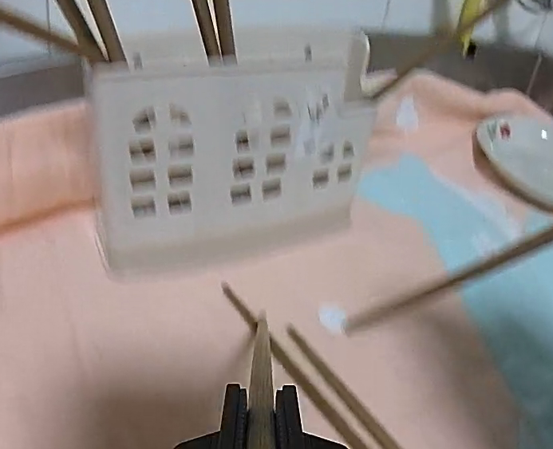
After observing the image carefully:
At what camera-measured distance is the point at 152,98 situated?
0.244 meters

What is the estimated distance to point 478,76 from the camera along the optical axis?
1.844ft

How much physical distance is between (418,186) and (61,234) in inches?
12.63

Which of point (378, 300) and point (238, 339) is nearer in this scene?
point (238, 339)

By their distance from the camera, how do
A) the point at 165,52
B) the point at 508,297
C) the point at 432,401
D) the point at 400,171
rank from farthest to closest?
the point at 400,171, the point at 508,297, the point at 165,52, the point at 432,401

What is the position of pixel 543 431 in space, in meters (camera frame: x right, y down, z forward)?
(0.164, 0.122, 0.248)

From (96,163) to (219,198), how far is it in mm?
79

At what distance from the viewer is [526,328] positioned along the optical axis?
320mm

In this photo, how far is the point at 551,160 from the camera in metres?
0.535

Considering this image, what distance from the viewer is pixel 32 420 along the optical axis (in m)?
0.214

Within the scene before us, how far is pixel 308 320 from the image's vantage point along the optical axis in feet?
0.986

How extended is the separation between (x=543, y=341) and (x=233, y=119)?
0.261 metres

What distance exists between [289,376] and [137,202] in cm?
13.3

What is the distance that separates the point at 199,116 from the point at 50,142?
0.134 metres

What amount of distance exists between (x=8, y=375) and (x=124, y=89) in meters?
0.167

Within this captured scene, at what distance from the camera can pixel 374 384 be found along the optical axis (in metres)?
0.267

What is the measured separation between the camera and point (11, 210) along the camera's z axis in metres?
0.319

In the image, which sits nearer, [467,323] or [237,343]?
[237,343]

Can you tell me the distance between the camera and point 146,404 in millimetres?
236

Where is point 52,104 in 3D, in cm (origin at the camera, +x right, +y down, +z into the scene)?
(-16.0, -9.1, 32.3)

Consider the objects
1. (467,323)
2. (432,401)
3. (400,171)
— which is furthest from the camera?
(400,171)

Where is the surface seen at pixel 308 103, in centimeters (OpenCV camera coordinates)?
(1.9, -7.3, 28.9)

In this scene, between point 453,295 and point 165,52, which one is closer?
point 165,52
